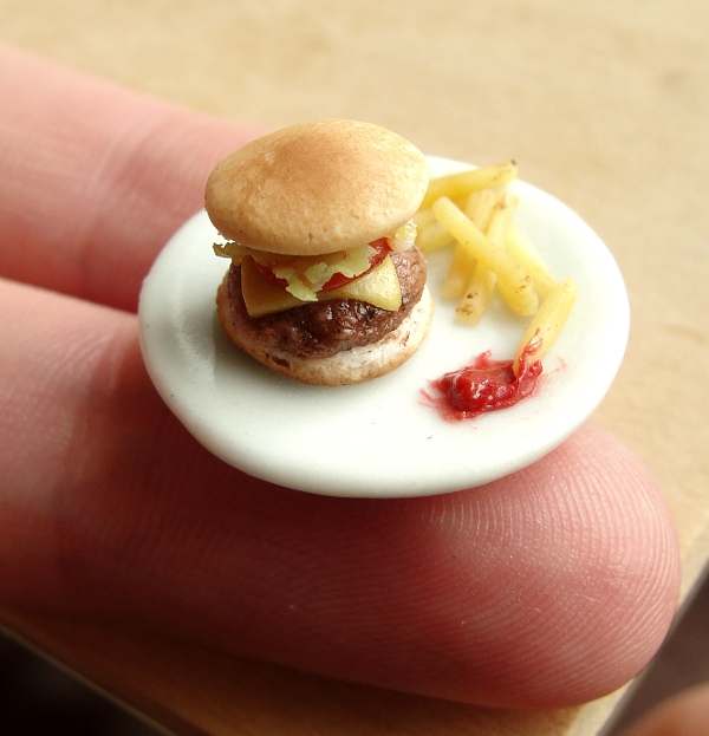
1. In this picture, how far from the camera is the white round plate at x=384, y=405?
2.6 inches
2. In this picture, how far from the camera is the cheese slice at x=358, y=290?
2.6 inches
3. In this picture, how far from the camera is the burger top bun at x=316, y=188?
2.4 inches
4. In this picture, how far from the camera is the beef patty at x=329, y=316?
2.6 inches
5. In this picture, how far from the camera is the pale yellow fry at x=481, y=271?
2.8 inches
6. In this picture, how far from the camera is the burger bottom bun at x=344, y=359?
2.6 inches
